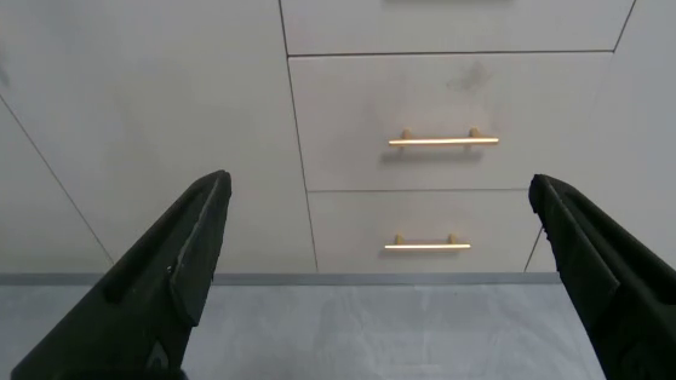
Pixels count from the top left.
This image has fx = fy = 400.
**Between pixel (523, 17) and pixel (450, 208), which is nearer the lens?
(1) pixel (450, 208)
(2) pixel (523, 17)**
2

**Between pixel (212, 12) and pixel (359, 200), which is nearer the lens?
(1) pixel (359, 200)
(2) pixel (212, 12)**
2

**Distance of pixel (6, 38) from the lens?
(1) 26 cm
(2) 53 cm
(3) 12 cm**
2

